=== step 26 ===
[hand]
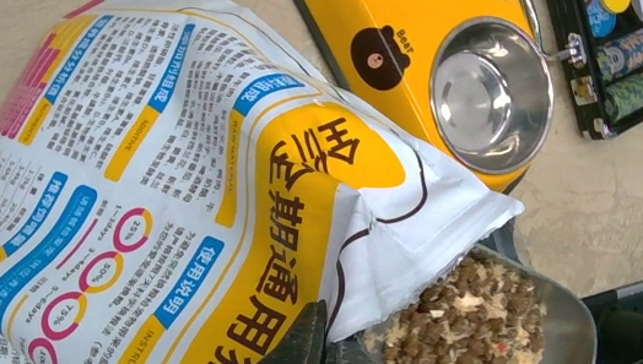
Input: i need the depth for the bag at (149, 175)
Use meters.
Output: Maybe 0.218 metres.
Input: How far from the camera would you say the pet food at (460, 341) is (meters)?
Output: 0.201 metres, roughly.
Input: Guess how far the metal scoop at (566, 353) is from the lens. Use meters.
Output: The depth is 0.245 metres.
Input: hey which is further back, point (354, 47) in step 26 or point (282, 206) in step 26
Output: I think point (354, 47) in step 26.
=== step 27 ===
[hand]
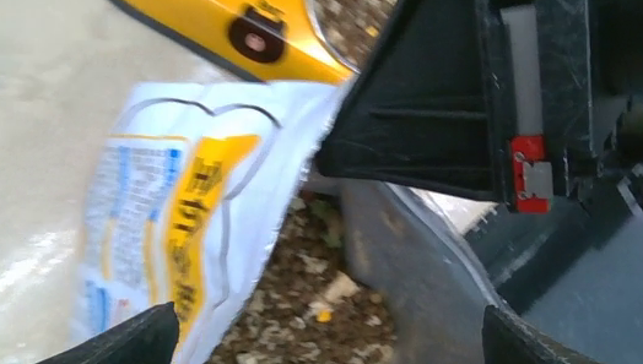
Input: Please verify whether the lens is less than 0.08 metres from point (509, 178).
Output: Nope
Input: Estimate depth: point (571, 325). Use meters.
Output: Its depth is about 0.550 metres.
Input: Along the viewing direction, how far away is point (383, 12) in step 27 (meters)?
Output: The depth is 0.483 metres.
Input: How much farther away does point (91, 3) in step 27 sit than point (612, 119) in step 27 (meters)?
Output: 0.315 metres farther.
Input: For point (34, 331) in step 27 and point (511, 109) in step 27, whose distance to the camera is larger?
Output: Point (34, 331) in step 27 is further.
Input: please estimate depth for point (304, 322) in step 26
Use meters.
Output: It's roughly 0.123 metres from the lens.
